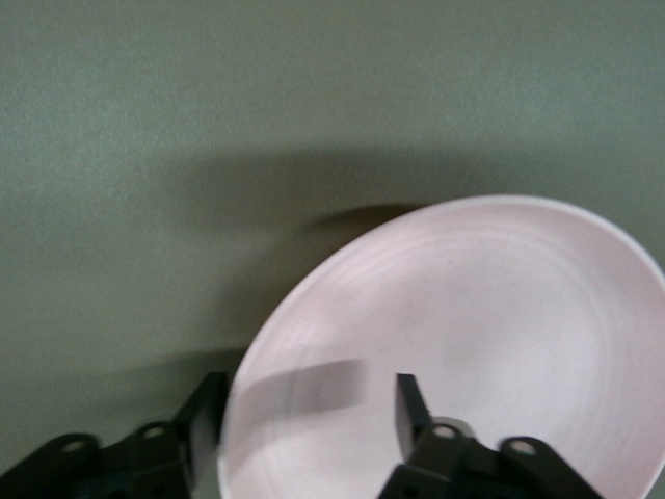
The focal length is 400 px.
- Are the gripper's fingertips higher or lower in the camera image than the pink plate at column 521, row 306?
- Lower
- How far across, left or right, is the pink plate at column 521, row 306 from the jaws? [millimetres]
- Right 86 mm
